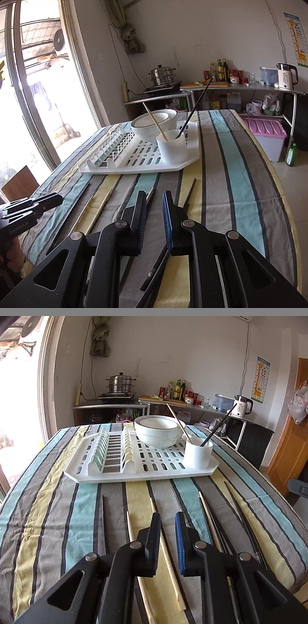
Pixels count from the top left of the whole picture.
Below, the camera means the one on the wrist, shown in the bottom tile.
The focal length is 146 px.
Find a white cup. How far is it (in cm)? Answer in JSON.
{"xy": [197, 455], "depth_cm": 33.1}
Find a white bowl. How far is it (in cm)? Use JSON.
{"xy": [157, 434], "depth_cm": 36.3}
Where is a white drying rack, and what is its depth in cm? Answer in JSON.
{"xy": [145, 477], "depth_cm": 29.0}
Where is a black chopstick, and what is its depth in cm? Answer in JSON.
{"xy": [104, 522], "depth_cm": 20.8}
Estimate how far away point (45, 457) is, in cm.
32.8
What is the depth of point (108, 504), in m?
0.239
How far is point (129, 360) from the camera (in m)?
1.198
